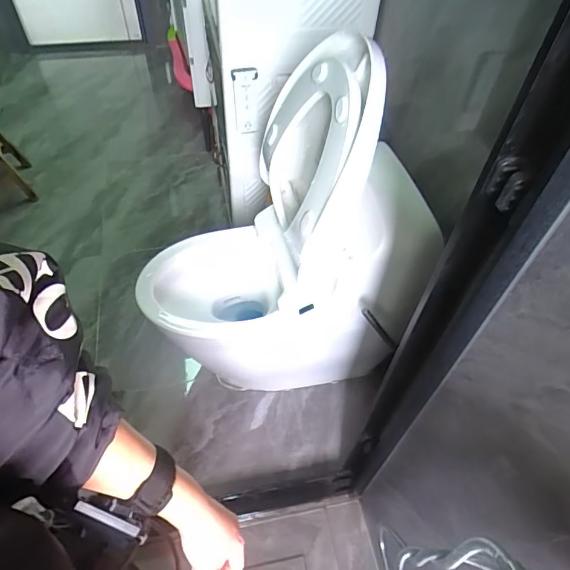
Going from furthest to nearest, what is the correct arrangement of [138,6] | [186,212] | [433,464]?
1. [138,6]
2. [186,212]
3. [433,464]

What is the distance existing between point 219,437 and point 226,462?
0.229 feet

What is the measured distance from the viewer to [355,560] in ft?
3.51

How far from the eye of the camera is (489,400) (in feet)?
1.72

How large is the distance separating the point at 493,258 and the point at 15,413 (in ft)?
1.34

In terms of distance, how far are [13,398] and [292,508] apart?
3.344 ft

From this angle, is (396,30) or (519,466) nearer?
(519,466)

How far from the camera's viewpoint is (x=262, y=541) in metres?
1.10

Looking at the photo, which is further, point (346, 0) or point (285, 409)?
point (285, 409)

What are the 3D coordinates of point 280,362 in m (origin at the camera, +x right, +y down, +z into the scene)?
(-0.012, 0.201, 1.138)

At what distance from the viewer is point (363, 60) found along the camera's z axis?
0.76 m

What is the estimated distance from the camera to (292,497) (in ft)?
3.67

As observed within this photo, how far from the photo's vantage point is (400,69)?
3.681 ft

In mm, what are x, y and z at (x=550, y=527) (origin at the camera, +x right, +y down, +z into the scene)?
(258, 235, 426)

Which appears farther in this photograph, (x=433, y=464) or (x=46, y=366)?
(x=433, y=464)

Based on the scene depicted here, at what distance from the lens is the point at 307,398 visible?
133.0 cm

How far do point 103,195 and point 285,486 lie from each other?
1356 millimetres

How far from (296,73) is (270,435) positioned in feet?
3.12

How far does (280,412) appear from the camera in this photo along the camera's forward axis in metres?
1.31

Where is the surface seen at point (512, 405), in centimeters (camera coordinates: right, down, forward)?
(25.0, 13.2, 48.3)

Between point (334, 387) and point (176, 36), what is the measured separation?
180.5cm

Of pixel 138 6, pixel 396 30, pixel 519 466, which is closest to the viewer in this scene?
pixel 519 466

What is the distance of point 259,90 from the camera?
3.838 feet
